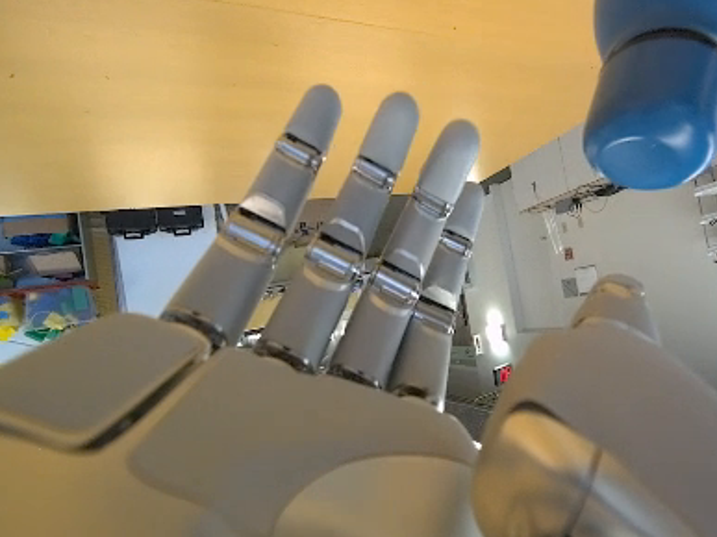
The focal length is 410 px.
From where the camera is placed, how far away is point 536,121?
3.804 ft

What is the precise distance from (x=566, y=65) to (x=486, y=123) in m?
0.28

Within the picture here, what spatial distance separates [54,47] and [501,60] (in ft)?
2.42

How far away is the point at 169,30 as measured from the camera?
644mm

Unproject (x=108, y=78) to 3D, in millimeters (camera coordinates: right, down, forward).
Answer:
(-394, -282, 736)

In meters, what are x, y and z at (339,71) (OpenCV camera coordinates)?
(-0.028, -0.343, 0.796)

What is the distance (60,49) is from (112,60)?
0.06m

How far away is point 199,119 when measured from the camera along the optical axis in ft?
2.98

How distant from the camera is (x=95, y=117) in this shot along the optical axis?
852 mm

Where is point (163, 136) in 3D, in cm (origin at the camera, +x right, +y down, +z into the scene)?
(-40.6, -26.1, 95.8)

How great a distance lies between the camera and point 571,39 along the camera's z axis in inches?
30.19

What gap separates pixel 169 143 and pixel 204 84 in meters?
0.26

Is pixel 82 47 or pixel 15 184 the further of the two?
pixel 15 184

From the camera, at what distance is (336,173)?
54.88 inches

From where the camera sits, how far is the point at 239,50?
2.308 ft

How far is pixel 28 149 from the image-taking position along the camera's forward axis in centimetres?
92.4

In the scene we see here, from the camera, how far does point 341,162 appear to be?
1.29 meters

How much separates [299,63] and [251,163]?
1.578ft

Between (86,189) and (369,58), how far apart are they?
85.4 centimetres
